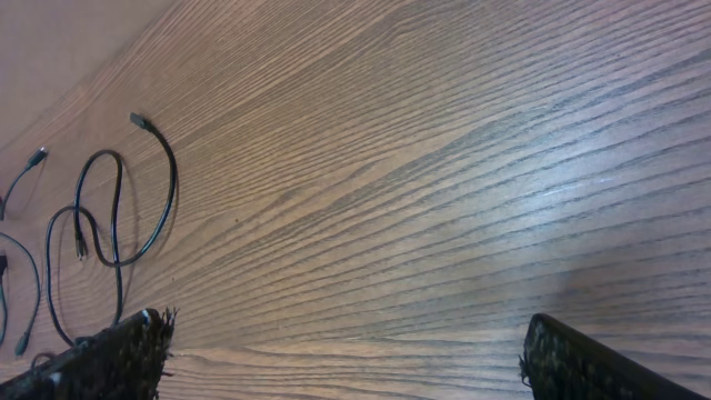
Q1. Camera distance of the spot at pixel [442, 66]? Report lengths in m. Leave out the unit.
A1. 0.237

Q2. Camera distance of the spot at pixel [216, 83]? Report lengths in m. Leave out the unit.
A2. 0.357

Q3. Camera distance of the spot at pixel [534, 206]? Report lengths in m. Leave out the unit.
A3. 0.204

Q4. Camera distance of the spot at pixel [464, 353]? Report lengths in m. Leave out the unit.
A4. 0.218

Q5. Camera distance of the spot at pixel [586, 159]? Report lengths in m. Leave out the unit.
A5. 0.193

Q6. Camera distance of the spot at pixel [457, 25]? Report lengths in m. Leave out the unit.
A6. 0.234

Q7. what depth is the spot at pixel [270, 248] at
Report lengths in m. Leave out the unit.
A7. 0.304

